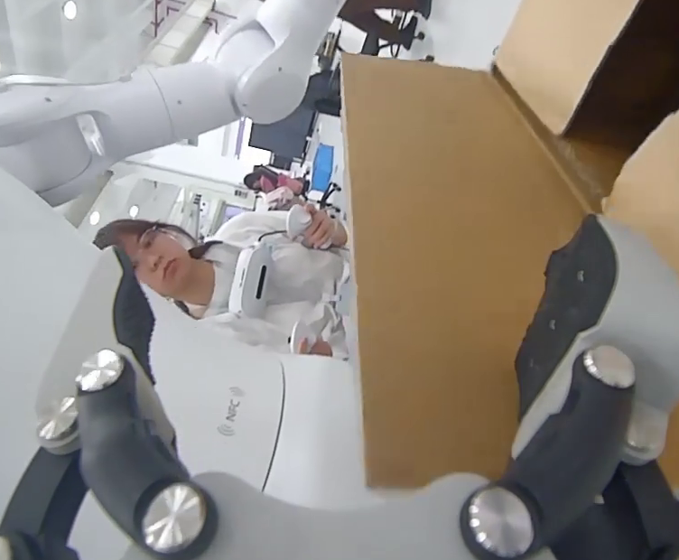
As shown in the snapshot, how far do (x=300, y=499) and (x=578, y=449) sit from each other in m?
0.307

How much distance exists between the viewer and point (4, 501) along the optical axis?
26.4 cm

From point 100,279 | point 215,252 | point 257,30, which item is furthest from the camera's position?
point 215,252

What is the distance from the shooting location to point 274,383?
0.383 m

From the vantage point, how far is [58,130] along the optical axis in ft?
1.450

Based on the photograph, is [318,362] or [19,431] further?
[318,362]

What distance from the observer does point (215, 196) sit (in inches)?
211.35

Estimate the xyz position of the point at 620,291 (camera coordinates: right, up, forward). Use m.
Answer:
(0.052, -0.002, 0.077)

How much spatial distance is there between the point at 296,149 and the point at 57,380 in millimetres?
5217

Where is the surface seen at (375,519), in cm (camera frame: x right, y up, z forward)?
(0.5, -3.3, 6.2)

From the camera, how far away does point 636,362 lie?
76 mm

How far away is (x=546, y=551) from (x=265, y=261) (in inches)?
39.62

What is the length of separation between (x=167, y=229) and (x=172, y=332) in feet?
2.417

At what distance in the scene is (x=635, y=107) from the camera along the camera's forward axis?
219 millimetres

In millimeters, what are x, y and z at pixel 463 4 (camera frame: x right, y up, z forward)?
(663, 1493, 2140)

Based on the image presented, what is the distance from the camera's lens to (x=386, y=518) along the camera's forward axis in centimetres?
6.2

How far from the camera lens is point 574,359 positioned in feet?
0.256

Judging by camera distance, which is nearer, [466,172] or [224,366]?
[466,172]

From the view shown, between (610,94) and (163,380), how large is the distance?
0.354 m

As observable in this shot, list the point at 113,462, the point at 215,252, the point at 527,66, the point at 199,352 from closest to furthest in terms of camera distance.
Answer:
the point at 113,462
the point at 527,66
the point at 199,352
the point at 215,252

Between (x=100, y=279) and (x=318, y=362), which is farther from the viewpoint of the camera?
(x=318, y=362)

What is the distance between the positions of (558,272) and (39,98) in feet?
1.709

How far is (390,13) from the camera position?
286.4cm
